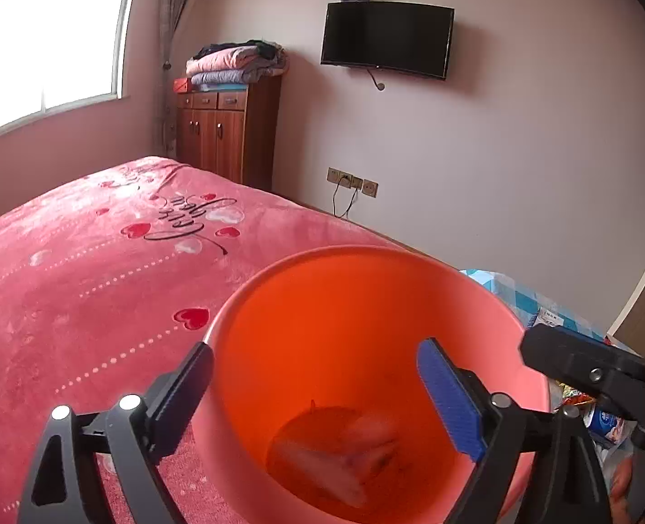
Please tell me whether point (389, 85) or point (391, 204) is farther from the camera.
point (391, 204)
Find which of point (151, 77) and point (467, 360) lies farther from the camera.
point (151, 77)
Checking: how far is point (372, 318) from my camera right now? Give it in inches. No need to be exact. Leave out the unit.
9
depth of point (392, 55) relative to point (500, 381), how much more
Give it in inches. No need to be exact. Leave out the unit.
37
